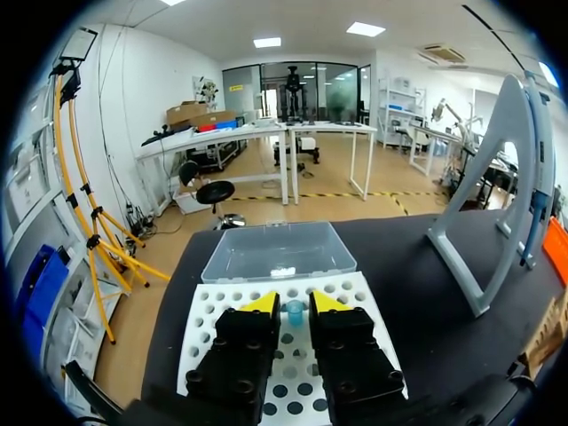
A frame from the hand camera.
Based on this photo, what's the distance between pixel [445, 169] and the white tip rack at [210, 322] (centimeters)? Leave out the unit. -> 360.4
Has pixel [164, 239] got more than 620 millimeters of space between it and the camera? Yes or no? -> yes
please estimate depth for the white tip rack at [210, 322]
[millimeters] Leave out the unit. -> 103
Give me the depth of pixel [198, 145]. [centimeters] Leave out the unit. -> 138.7
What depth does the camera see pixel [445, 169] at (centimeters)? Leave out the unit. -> 235.8
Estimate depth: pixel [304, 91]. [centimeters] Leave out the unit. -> 241.0
